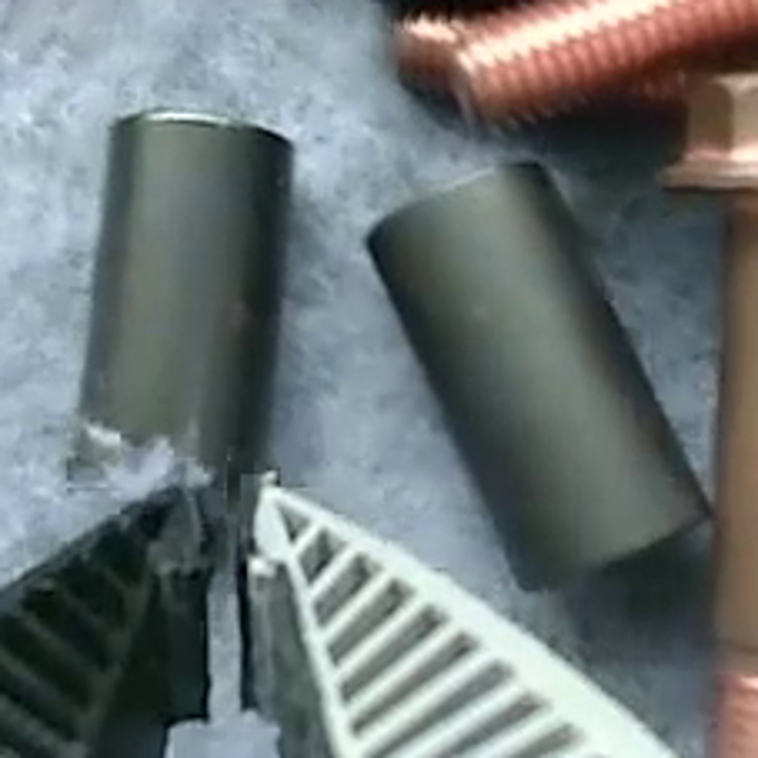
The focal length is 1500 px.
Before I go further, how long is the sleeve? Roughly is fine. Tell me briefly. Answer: Roughly 29 mm at its longest.
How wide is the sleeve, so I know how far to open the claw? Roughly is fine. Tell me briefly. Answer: Around 17 mm, I'd say.
